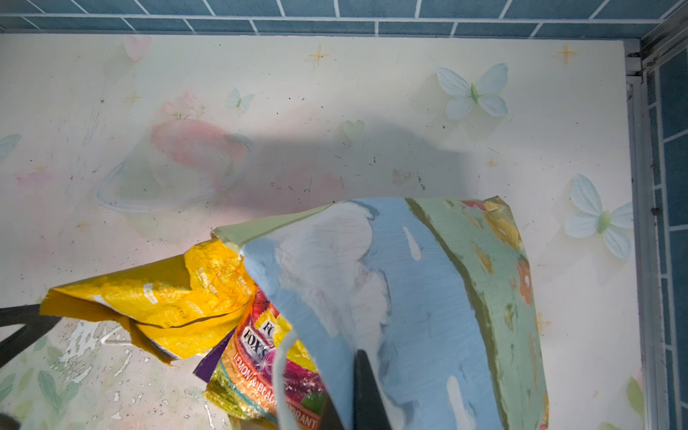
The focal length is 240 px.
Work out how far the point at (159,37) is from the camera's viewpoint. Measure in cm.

43.1 cm

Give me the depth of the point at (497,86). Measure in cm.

37.1 cm

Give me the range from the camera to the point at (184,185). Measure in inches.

15.4 in

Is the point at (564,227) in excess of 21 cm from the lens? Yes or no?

yes

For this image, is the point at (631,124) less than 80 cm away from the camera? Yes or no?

yes

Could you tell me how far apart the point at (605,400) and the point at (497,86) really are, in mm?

425 mm

